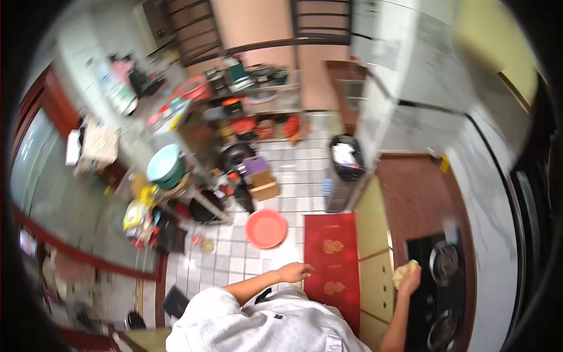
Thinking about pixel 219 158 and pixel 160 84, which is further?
pixel 219 158

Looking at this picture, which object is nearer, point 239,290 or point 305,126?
point 239,290

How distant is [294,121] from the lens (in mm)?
1771

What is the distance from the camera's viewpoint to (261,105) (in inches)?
66.80

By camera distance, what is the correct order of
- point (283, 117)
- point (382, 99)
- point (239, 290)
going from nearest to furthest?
point (239, 290) → point (382, 99) → point (283, 117)

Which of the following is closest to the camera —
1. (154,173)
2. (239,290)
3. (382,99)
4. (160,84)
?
(239,290)

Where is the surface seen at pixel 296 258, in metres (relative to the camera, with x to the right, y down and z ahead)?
(0.090, 0.727, 1.489)

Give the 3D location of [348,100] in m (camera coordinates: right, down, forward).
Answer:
(0.481, -0.583, 1.256)

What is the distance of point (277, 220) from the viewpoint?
4.632ft

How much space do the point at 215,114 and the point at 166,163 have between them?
0.947 meters

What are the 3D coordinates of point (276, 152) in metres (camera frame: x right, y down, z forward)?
(-0.101, -0.247, 1.866)

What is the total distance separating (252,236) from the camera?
1.388 metres

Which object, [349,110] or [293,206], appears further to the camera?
[293,206]

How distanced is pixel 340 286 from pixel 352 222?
545 mm

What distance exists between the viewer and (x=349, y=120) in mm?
1247

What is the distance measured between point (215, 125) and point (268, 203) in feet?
3.245

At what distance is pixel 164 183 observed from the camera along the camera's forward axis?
3.198 feet

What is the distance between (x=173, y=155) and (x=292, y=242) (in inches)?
46.13

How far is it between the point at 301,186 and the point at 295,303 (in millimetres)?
1403

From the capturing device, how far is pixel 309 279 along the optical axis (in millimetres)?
1264

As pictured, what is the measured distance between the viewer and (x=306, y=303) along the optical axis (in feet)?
1.353

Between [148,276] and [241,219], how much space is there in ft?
3.739

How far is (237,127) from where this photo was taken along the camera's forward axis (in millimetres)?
1834
